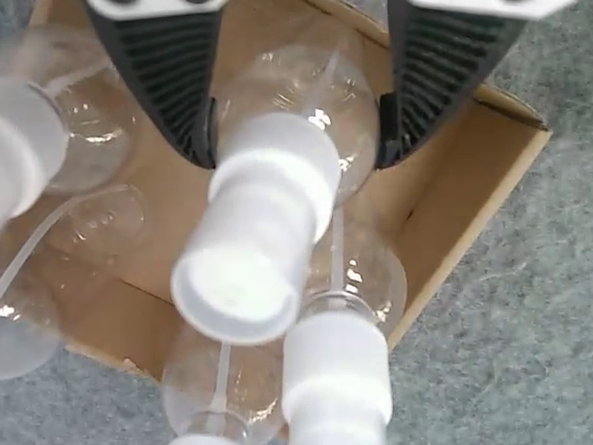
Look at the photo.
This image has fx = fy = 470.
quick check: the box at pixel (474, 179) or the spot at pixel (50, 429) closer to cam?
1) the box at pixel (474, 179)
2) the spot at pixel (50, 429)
1)
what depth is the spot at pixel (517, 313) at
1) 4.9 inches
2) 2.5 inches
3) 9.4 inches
3)
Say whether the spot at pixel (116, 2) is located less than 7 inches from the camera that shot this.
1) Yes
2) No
1)
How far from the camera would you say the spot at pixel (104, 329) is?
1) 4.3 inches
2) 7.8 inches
2)
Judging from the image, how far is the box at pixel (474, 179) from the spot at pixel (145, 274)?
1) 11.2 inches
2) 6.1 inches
2)
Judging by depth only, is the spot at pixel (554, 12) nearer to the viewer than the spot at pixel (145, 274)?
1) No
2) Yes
2)
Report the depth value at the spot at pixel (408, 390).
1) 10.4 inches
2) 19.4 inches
1)
